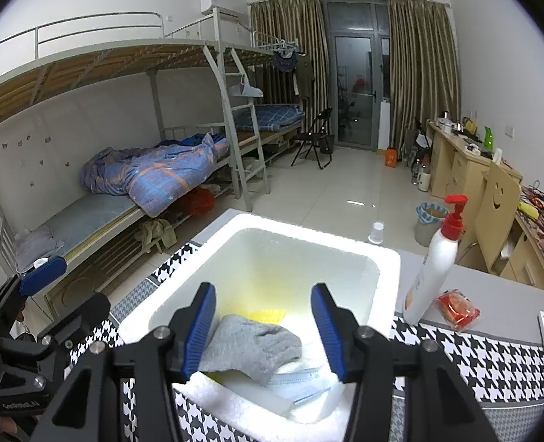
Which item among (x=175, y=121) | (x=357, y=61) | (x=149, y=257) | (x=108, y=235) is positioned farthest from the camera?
(x=357, y=61)

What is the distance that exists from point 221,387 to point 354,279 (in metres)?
0.147

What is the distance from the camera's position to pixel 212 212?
2065 millimetres

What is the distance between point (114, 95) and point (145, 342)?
97.54 inches

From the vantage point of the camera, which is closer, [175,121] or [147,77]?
[147,77]

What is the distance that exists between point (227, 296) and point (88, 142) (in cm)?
219.8

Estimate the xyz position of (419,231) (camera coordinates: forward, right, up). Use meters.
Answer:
(1.499, 1.120, -0.072)

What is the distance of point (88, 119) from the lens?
144.4 cm

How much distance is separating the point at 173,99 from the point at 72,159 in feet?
4.489

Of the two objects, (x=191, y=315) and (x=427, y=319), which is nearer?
(x=191, y=315)

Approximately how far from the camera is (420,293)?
0.811 ft

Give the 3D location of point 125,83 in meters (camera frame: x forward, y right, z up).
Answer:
(1.662, -1.445, 1.409)

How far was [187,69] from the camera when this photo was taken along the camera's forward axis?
2295mm

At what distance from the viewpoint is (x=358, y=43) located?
261.6cm

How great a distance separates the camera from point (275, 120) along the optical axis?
9.801ft

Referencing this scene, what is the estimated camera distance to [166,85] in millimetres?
2116

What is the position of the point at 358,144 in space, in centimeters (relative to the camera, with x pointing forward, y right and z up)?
(354.3, 145.7, 128.3)

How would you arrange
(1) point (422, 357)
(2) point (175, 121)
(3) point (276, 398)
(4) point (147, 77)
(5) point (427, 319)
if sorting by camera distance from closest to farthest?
1. (1) point (422, 357)
2. (3) point (276, 398)
3. (5) point (427, 319)
4. (4) point (147, 77)
5. (2) point (175, 121)

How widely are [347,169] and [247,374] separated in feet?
9.604

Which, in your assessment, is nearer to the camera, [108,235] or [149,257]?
[108,235]

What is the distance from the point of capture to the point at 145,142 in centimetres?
210.4

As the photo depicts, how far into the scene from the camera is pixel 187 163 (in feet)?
4.541

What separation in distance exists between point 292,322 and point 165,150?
5.160 feet
